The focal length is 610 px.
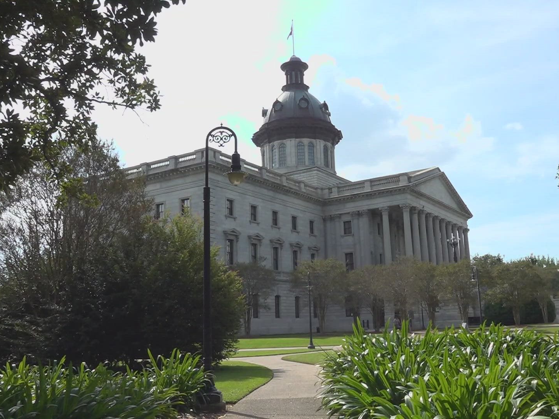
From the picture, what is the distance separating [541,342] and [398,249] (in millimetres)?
67991

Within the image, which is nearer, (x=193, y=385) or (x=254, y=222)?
(x=193, y=385)

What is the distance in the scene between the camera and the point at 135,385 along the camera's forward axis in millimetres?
9961

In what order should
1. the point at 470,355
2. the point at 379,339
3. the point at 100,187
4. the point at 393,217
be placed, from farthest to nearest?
the point at 393,217 → the point at 100,187 → the point at 379,339 → the point at 470,355

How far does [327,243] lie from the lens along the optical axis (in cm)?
7496

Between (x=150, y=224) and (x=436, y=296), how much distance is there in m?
35.2

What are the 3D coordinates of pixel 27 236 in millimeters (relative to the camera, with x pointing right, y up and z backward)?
(-10245, -1116, -25180)

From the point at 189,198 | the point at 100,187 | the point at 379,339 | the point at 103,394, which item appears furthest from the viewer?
the point at 189,198

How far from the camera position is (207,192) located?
14975 mm

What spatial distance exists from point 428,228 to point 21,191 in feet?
196

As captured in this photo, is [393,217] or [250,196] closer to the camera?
[250,196]

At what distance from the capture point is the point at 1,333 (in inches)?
890

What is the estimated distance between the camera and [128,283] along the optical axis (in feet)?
71.8

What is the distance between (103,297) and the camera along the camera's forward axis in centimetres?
2175

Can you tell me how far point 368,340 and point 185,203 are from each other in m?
46.2

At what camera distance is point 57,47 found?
10.6 metres

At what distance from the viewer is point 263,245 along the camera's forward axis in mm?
64672

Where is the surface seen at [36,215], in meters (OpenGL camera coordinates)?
(-9.74, -0.23, -24.77)

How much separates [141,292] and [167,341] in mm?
1938

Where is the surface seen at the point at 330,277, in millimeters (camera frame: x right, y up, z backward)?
(4905, -6485, -57732)

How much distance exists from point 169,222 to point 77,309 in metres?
11.3

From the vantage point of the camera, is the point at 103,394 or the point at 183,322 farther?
the point at 183,322

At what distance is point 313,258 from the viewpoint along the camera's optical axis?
7284 centimetres
